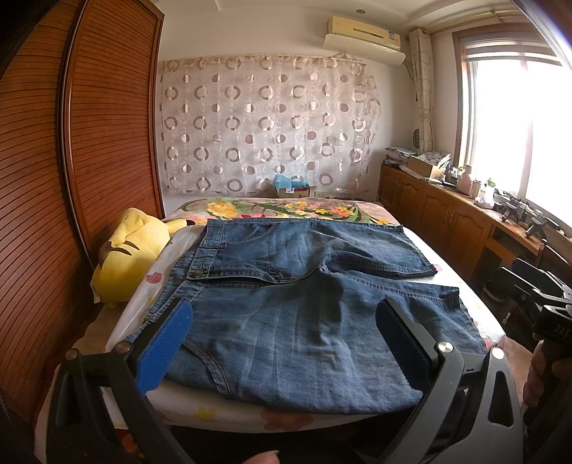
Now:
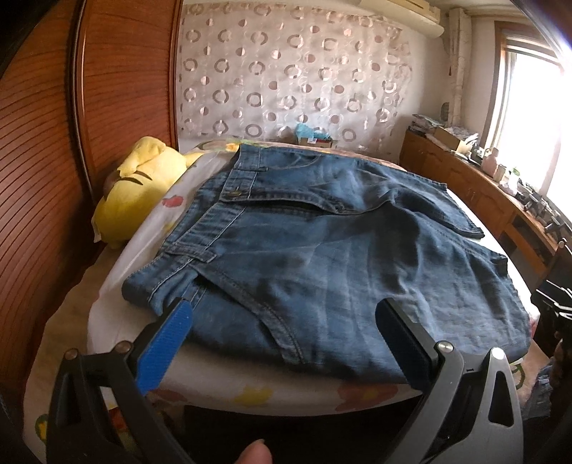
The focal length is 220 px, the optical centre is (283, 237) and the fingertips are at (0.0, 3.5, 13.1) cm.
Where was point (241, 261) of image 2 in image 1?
[198, 327]
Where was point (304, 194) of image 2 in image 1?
[249, 270]
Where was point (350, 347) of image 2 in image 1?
[263, 385]
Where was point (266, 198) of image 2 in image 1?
[220, 276]
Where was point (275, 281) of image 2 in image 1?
[219, 341]
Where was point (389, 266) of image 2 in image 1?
[315, 324]
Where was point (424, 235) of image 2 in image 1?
[349, 294]
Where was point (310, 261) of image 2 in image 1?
[244, 326]
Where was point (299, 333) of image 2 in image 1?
[229, 375]
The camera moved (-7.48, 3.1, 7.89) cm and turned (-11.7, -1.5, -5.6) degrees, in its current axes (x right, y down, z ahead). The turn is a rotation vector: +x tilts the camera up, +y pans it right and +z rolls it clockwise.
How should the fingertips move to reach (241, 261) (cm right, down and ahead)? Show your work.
Match in image 1: (198, 327)
Lens distortion: too large to triangulate
Depth ≈ 19.7 cm
Right of the camera = (x - centre x) × depth / focal length = (241 - 283) × 19.7 / 220 = -3.8 cm
Down from the camera = (y - centre y) × depth / focal length = (261 - 237) × 19.7 / 220 = 2.1 cm
From the fingertips = (right, down, depth) - fingertips = (-3.8, 2.1, 19.7) - (0.0, 3.5, 13.1) = (-3.8, -1.4, 6.6) cm
Would the fingertips close on that exact spot? no
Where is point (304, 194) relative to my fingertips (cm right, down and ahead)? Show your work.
Match in image 1: (249, 270)
Lens distortion: small
Corrected for the turn = (249, 270) rotated by (11.7, 1.5, 5.6) degrees = (254, 222)
Parallax in x = 254 - 304 = -50 px
Pixels from centre = 254 - 283 = -29 px
Depth = (focal length × move right - pixels from centre × move ahead) / parallax = (220 × (-7.48) - (-29) × 7.89) / (-50) = (-1645.6 - (-228.81)) / (-50) = -1416.79 / (-50) = 28.3 cm
Right of the camera = (x - centre x) × depth / focal length = (304 - 283) × 28.3 / 220 = 2.7 cm
Down from the camera = (y - centre y) × depth / focal length = (194 - 237) × 28.3 / 220 = -5.5 cm
From the fingertips = (right, down, depth) - fingertips = (2.7, -5.5, 28.3) - (0.0, 3.5, 13.1) = (2.7, -9.0, 15.2) cm
Would the fingertips close on that exact spot? no
